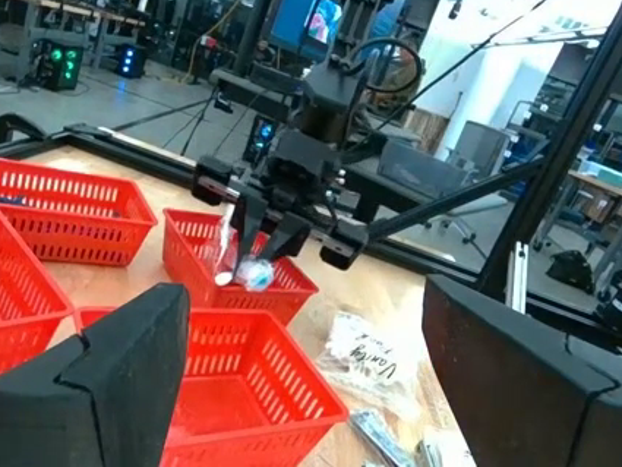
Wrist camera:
sideways move to the white sachet at (365, 350): 9.8 centimetres right
the wrapped toothbrush at (245, 265) left/right of gripper: Left
